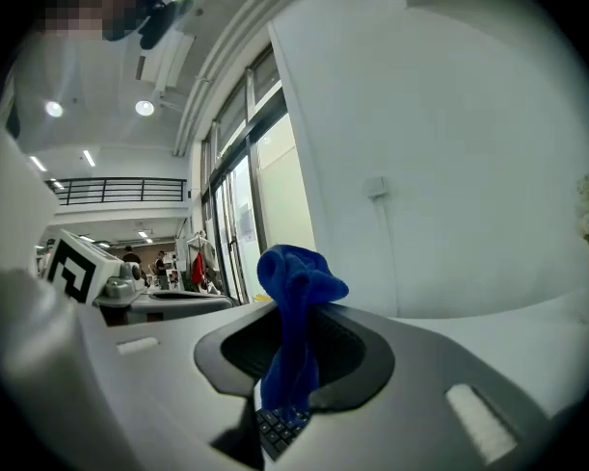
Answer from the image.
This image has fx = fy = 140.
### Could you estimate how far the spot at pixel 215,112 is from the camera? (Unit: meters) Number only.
2.690

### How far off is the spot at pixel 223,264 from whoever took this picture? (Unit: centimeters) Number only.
261.8

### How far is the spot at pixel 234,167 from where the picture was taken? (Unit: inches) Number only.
83.3

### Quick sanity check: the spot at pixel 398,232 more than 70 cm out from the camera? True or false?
false

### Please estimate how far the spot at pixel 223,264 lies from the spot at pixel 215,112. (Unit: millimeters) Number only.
3691

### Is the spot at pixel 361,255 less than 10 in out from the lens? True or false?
false

